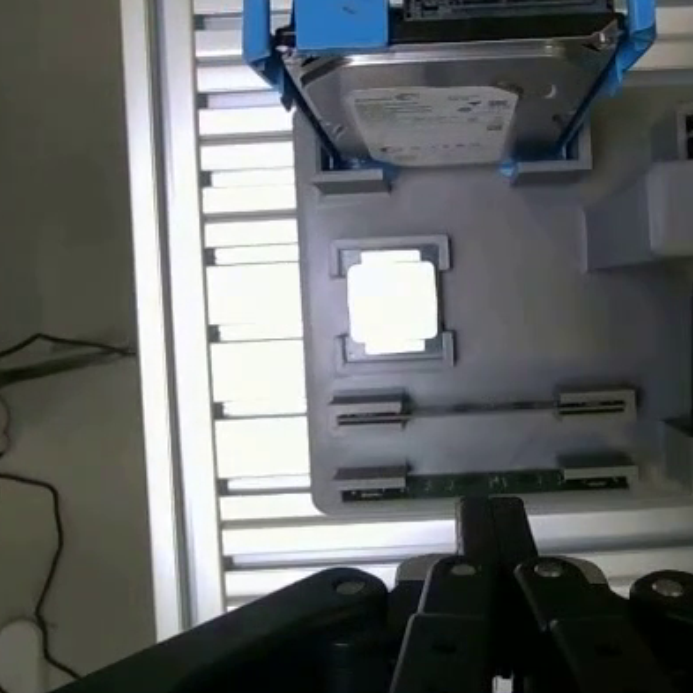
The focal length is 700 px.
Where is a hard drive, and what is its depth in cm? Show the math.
Pixel: (436, 80)
Endpoints: (269, 79), (630, 68)
Size in pixels = √((630 - 269)² + (79 - 68)²) = 361 px
Real size ≈ 11.2 cm
Distance from the camera = focal length × real size / size in pixels = 700 × 11.2 / 361 = 21.7 cm
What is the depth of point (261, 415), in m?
0.360
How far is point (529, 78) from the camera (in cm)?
22.2
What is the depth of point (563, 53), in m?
0.205
